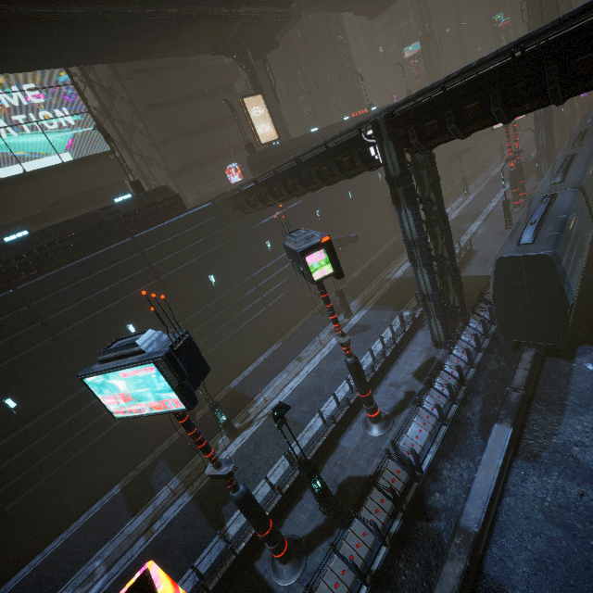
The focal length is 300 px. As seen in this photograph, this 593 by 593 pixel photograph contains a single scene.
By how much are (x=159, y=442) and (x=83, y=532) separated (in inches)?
203

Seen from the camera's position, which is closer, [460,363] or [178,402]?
[178,402]

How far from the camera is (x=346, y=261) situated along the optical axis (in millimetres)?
30609

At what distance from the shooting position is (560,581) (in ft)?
27.1

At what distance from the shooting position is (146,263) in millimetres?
18094

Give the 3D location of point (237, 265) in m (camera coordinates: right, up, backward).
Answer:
(-4.44, 2.34, -22.39)

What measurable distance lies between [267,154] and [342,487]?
2356 cm

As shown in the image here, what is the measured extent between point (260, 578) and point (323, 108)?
4937 cm

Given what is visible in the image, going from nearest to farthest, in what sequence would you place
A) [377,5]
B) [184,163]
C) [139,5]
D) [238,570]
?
[238,570]
[139,5]
[184,163]
[377,5]

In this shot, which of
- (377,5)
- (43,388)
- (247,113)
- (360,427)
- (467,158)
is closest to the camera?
(360,427)

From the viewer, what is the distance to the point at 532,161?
37281 mm

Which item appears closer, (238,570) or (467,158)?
(238,570)

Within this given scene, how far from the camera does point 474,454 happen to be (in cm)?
1186

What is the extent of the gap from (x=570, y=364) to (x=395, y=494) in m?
10.8

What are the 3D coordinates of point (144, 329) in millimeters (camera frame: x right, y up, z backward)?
(-9374, -2023, -18234)

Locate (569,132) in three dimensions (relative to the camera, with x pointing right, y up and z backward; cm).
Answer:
(4018, 2422, -4366)

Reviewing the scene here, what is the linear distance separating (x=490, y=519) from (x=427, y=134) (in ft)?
44.8

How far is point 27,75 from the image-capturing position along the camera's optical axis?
22078 mm

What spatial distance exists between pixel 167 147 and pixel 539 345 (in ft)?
112

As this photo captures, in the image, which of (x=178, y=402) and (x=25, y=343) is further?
(x=25, y=343)

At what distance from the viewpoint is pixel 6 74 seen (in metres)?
21.4

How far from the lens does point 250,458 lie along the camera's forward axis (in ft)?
49.3

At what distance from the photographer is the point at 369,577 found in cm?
907
